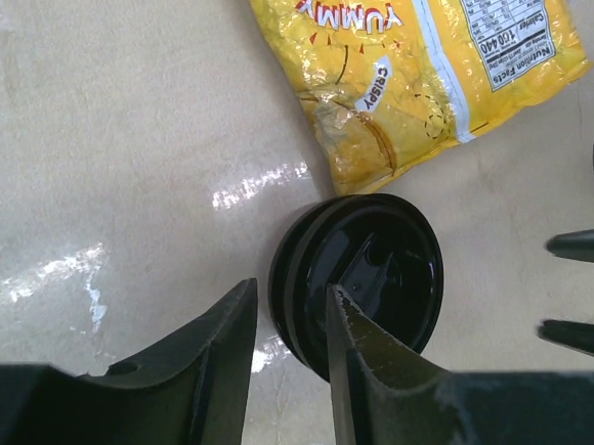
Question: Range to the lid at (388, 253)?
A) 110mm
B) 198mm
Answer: B

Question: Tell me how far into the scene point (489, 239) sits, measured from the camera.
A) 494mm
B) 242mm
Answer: B

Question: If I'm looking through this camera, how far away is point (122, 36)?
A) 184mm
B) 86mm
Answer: A

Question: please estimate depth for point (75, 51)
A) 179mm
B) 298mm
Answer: A

